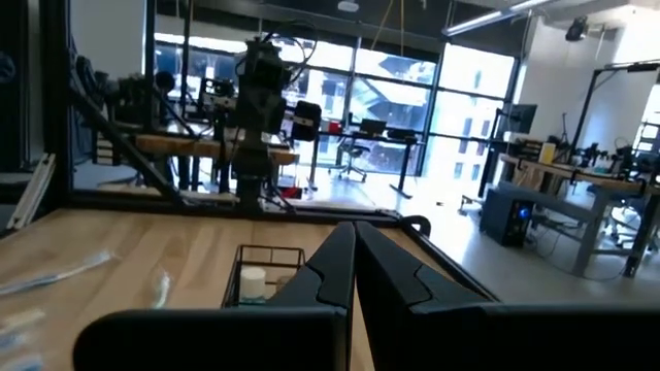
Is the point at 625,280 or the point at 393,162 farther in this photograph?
the point at 393,162

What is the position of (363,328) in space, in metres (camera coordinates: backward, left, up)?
(-0.412, -0.044, -0.179)

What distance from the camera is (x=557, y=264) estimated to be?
9.319 feet

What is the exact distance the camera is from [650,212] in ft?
9.118

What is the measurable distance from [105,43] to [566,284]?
4.545m

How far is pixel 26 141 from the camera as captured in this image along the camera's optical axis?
3085mm

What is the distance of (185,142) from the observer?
160.9 centimetres

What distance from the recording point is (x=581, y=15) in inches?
164.64

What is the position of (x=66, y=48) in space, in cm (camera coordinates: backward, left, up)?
(-58.3, 46.0, 23.6)

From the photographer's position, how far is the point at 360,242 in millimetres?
90

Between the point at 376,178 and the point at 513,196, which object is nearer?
the point at 513,196

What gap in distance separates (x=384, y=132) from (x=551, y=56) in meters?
2.571

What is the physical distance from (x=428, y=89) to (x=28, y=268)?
4777mm

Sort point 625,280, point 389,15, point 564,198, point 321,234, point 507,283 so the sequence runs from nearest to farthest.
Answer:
point 321,234
point 507,283
point 625,280
point 564,198
point 389,15

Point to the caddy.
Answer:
(266, 277)

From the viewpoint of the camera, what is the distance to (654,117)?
3.238 meters

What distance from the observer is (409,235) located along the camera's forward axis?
754mm

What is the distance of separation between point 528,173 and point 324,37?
2839 mm
